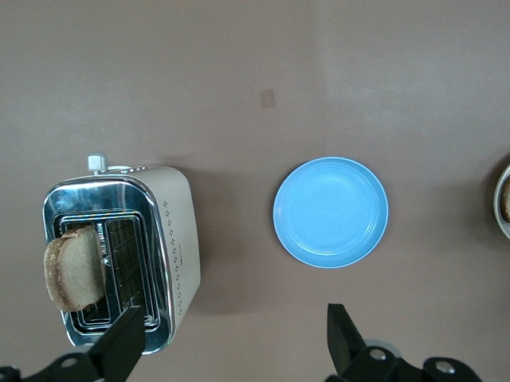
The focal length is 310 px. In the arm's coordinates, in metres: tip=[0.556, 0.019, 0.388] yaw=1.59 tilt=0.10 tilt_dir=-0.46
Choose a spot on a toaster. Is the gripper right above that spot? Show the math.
Toaster: pixel (139, 207)
Going straight down, the gripper lands at: (262, 189)
Error right in the picture: about -0.146 m
Error up in the picture: about 0.010 m (measured parallel to the ground, though from here the point appears below the landing spot)
Picture right, in the arm's axes = (cos(yaw), sin(yaw)) = (cos(1.59), sin(1.59)) = (-0.019, 1.000)
Picture up, in the arm's axes = (-sin(yaw), cos(yaw)) = (-1.000, -0.019)
Move = error right * picture right + error up * picture up = -0.146 * (-0.019, 1.000) + 0.010 * (-1.000, -0.019) = (-0.007, -0.146) m
New position = tip + move = (0.556, 0.019) + (-0.007, -0.146) = (0.549, -0.127) m
Length of the move = sqrt((-0.007)^2 + (-0.146)^2) = 0.146 m
Lined up (within 0.02 m)? 0.146 >= 0.02, so no
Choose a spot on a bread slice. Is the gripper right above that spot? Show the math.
Bread slice: pixel (73, 274)
Going straight down, the gripper lands at: (262, 189)
Error right in the picture: about -0.221 m
Error up in the picture: about -0.066 m
Picture right, in the arm's axes = (cos(yaw), sin(yaw)) = (cos(1.59), sin(1.59)) = (-0.019, 1.000)
Picture up, in the arm's axes = (-sin(yaw), cos(yaw)) = (-1.000, -0.019)
Move = error right * picture right + error up * picture up = -0.221 * (-0.019, 1.000) + (-0.066) * (-1.000, -0.019) = (0.070, -0.220) m
New position = tip + move = (0.556, 0.019) + (0.070, -0.220) = (0.626, -0.201) m
Length of the move = sqrt(0.070^2 + (-0.220)^2) = 0.231 m
Lined up (within 0.02 m)? 0.231 >= 0.02, so no
